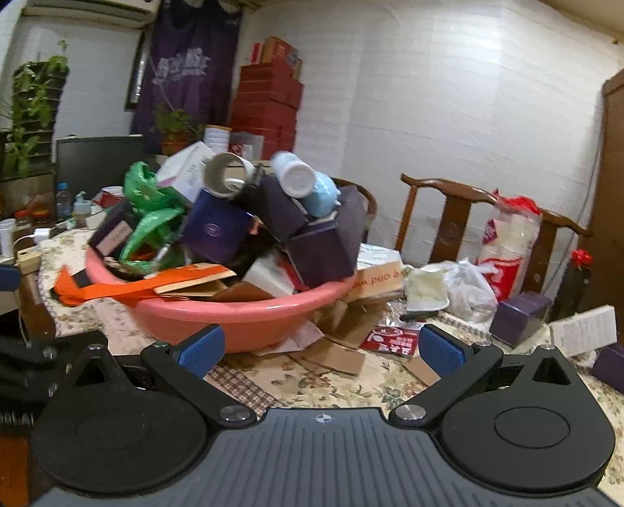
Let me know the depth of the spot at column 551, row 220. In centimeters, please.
99.2 cm
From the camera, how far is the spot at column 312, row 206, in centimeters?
30.9 cm
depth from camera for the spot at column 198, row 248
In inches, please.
11.0 in
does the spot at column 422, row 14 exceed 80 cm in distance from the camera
yes
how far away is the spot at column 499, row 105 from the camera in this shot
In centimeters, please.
113.6 cm
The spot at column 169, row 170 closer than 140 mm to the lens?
no
